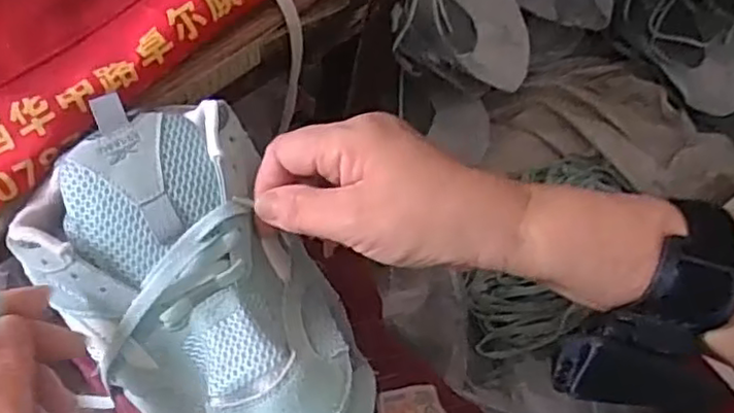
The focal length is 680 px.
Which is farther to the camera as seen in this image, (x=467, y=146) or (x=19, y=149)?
(x=467, y=146)

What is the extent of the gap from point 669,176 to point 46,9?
72.8 cm

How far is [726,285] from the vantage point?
0.308m

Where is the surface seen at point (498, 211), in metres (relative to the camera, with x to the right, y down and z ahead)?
(0.054, 0.003, 0.307)

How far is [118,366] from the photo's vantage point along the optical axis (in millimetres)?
354

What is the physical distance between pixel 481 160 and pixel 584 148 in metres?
0.124

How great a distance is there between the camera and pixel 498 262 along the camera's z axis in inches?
12.16

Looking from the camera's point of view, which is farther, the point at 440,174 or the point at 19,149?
the point at 19,149

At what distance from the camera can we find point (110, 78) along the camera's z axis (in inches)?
14.37

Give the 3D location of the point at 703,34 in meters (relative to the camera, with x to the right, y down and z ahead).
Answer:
(0.399, -0.204, 0.939)

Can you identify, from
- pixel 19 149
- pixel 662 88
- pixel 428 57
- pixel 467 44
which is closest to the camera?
pixel 19 149

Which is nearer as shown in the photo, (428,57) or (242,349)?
(242,349)

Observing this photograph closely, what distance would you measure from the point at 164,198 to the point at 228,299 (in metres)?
0.061

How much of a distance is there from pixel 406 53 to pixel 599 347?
0.495m

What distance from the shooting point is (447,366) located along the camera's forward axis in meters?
0.766

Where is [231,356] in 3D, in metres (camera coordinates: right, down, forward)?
(-0.066, 0.073, 0.320)

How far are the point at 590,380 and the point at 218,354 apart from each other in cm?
17.0

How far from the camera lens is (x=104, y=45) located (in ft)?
1.287

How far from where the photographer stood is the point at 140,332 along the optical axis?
13.11 inches

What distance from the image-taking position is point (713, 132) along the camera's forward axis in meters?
0.905

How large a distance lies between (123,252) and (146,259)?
0.014 metres

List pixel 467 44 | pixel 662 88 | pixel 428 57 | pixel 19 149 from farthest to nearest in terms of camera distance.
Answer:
1. pixel 662 88
2. pixel 467 44
3. pixel 428 57
4. pixel 19 149

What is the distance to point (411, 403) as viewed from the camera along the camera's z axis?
0.383 meters
